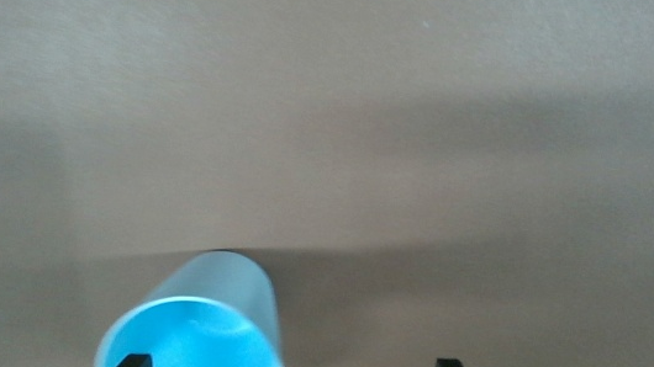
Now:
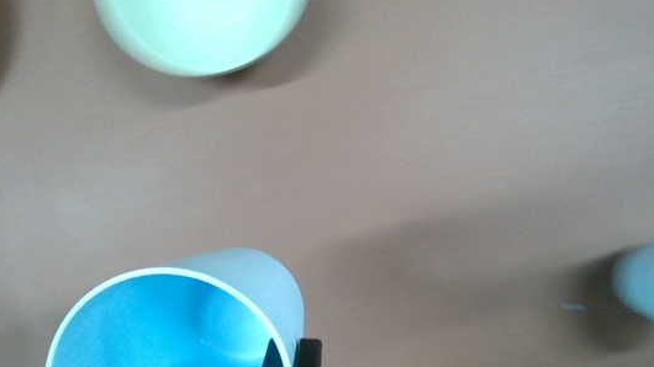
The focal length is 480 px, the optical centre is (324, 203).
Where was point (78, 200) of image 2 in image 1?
[169, 21]
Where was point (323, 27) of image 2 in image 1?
out of view
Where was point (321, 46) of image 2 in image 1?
out of view
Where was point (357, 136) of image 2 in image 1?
[601, 8]
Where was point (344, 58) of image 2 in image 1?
out of view
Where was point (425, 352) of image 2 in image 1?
[591, 318]
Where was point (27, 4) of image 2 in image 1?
out of view
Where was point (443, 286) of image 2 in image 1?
[643, 242]
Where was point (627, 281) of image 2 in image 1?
out of view
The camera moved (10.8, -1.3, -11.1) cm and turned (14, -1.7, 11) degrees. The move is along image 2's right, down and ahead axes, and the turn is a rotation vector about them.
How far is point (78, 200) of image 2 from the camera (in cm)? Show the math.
In image 1: (169, 21)
Lens distortion: small
Corrected for the turn = (169, 21) rotated by (-14, 1.7, -11) degrees = (173, 175)
Disparity in x = 173 - 78 = 95 px
Pixels from centre = 173 - 324 = -151 px
Depth = (focal length * move right - pixels from centre * move ahead) / disparity = (480 * 10.8 - (-151) * (-11.1)) / 95 = (5184 - 1676.1) / 95 = 3507.9 / 95 = 36.9 cm
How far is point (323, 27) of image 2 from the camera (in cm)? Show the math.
In image 1: out of view, so can't triangulate
Depth by eye: about 36.8 cm
